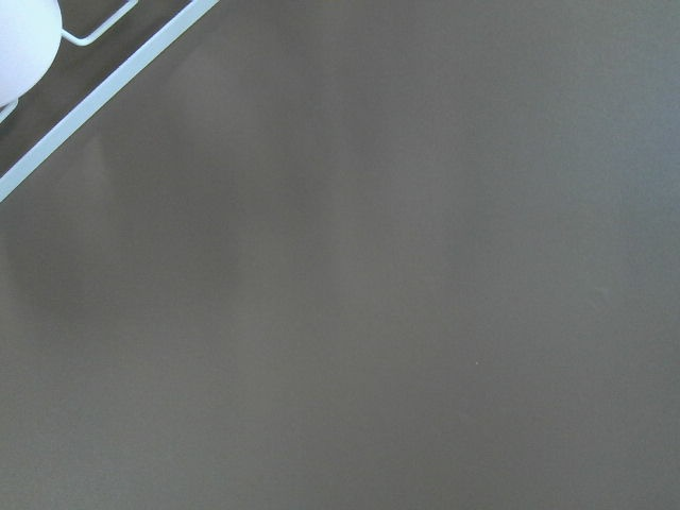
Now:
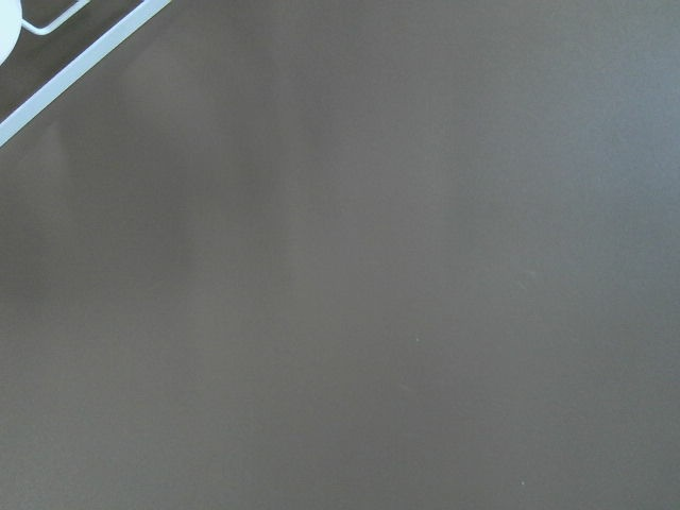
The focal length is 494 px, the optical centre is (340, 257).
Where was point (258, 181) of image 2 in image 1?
[308, 192]
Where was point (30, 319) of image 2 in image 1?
[74, 339]
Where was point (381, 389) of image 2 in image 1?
[442, 414]
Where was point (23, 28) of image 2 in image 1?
[64, 38]
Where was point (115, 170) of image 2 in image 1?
[159, 183]
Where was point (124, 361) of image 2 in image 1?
[170, 383]
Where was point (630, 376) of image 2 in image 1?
out of view
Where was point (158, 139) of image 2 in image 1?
[203, 150]
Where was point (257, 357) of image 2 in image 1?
[308, 379]
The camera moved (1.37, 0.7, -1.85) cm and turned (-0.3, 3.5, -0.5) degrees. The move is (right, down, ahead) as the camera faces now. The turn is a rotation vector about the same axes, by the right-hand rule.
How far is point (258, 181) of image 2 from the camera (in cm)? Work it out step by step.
Same point in image 1: (308, 192)
Lens distortion: small
With the camera's turn undone = (308, 192) rotated by (0.3, -3.5, 0.5) degrees = (278, 189)
Disparity in x = 278 - 258 = 20 px
Pixels from centre = 278 - 340 = -62 px
Depth = (focal length × move right - pixels from centre × move ahead) / disparity = (494 × 1.37 - (-62) × (-1.85)) / 20 = (676.78 - 114.7) / 20 = 562.08 / 20 = 28.1 cm
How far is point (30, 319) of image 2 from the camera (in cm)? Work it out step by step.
Same point in image 1: (74, 339)
Lens distortion: small
With the camera's turn undone = (74, 339) rotated by (0.3, -3.5, 0.5) degrees = (33, 337)
Disparity in y = 337 - 319 = 18 px
Pixels from centre = 337 - 257 = 80 px
Depth = (focal length × move down - pixels from centre × move ahead) / disparity = (494 × 0.7 - 80 × (-1.85)) / 18 = (345.8 - (-148)) / 18 = 493.8 / 18 = 27.4 cm
